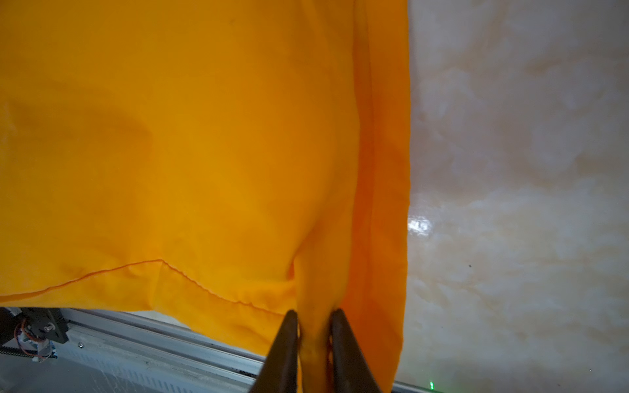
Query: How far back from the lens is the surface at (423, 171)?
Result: 5.6 in.
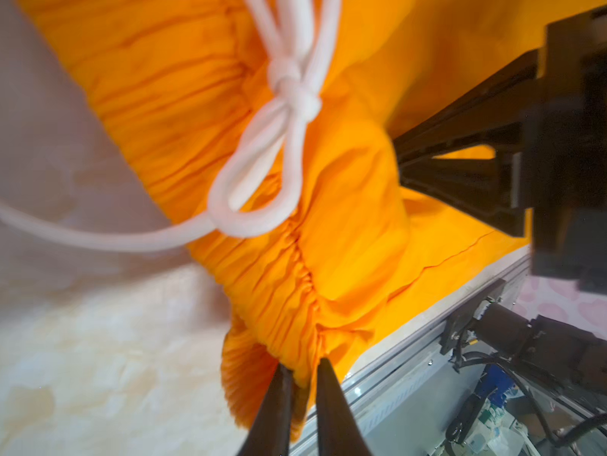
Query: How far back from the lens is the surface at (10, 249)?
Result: 3.2 in.
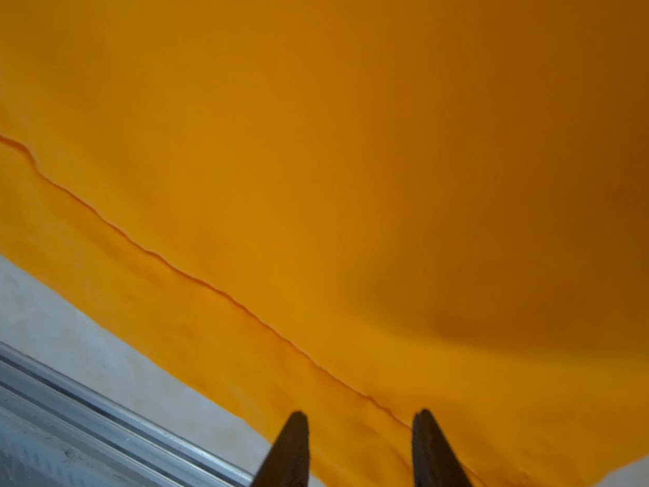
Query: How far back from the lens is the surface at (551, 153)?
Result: 3.6 in.
